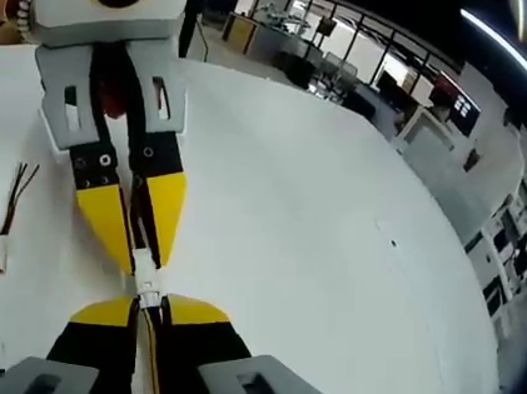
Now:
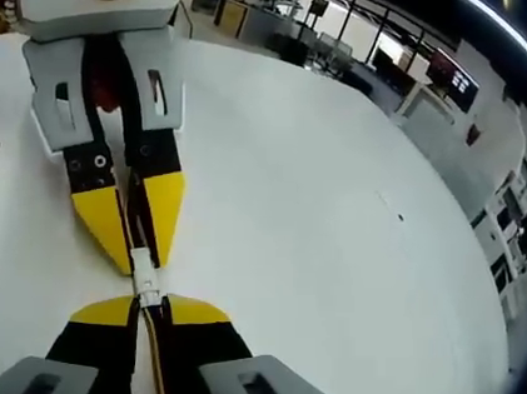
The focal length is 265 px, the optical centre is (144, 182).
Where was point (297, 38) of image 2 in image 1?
[303, 57]
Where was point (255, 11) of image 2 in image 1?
[264, 29]
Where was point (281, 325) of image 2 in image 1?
[280, 332]
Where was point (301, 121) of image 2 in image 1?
[304, 148]
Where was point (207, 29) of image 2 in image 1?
[216, 45]
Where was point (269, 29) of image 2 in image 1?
[276, 47]
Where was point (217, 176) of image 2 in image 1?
[229, 200]
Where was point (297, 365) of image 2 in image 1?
[293, 367]
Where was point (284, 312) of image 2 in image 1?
[284, 320]
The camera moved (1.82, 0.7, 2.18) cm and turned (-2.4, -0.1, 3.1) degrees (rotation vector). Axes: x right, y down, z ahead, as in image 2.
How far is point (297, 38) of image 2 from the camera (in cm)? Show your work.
Match in image 1: (303, 57)
Lens distortion: too large to triangulate
Depth by eye ≈ 382.2 cm
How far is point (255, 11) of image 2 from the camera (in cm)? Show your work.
Match in image 1: (264, 29)
Lens distortion: too large to triangulate
Depth by eye ≈ 363.5 cm
